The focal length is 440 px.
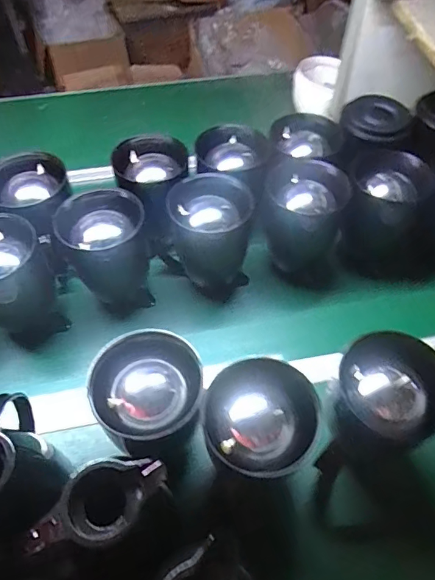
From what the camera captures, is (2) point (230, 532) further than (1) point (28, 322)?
No

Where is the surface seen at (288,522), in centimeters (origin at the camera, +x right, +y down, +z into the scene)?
(9.3, 30.3, 57.1)

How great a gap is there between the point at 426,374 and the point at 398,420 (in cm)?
7.1

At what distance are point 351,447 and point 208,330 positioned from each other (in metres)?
0.29

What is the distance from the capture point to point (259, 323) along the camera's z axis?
76.7 centimetres

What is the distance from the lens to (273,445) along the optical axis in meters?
0.48

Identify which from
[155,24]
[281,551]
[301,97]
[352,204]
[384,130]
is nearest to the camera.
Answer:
[281,551]

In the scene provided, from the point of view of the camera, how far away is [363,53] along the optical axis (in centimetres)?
85.3

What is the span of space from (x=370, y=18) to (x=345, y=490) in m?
0.80

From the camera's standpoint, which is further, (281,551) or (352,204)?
(352,204)

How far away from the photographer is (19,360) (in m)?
0.70

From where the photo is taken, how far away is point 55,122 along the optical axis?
106.3 cm

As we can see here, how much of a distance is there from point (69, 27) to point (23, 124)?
0.92 metres

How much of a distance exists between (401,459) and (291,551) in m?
0.19

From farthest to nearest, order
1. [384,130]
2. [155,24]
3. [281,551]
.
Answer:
[155,24]
[384,130]
[281,551]

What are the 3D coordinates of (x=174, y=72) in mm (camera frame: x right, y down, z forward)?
(-138, -702, 1412)

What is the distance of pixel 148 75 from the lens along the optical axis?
57.15 inches

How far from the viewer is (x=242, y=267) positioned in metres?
0.78

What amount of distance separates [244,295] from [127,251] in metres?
0.23

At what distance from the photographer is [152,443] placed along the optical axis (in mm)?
562

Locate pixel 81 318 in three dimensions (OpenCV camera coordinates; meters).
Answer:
(-0.232, 0.050, 0.751)

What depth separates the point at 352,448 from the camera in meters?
0.60

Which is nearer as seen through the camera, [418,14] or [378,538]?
[378,538]
